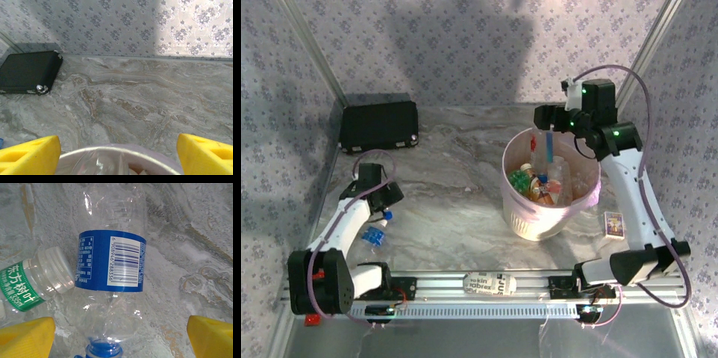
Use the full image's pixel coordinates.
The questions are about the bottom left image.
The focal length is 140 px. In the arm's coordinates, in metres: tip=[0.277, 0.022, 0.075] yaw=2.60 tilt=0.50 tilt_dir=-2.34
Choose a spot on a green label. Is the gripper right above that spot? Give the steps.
Green label: at (22, 283)
Spot straight below the gripper: (118, 318)
Error right in the picture ≈ -0.071 m
Error up in the picture ≈ 0.026 m
Picture right, in the arm's axes = (cos(yaw), sin(yaw)) = (cos(2.60), sin(2.60)) = (-0.857, 0.516)
Picture up, in the arm's axes = (-sin(yaw), cos(yaw)) = (-0.516, -0.857)
Move = error right * picture right + error up * picture up = -0.071 * (-0.857, 0.516) + 0.026 * (-0.516, -0.857) = (0.047, -0.059) m
Target = tip + move = (0.277, 0.022) + (0.047, -0.059) = (0.324, -0.037) m
Length of the move = sqrt(0.047^2 + (-0.059)^2) = 0.075 m
Lined up (within 0.02 m)? 0.075 >= 0.02, so no
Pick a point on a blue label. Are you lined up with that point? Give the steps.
Blue label: at (109, 259)
Spot straight below the gripper: (118, 318)
Error right in the picture ≈ -0.007 m
Error up in the picture ≈ 0.043 m
Picture right, in the arm's axes = (cos(yaw), sin(yaw)) = (cos(2.60), sin(2.60)) = (-0.857, 0.516)
Picture up, in the arm's axes = (-sin(yaw), cos(yaw)) = (-0.516, -0.857)
Move = error right * picture right + error up * picture up = -0.007 * (-0.857, 0.516) + 0.043 * (-0.516, -0.857) = (-0.016, -0.040) m
Target = tip + move = (0.277, 0.022) + (-0.016, -0.040) = (0.261, -0.018) m
Length of the move = sqrt((-0.016)^2 + (-0.040)^2) = 0.043 m
Lined up (within 0.02 m)? 0.043 >= 0.02, so no
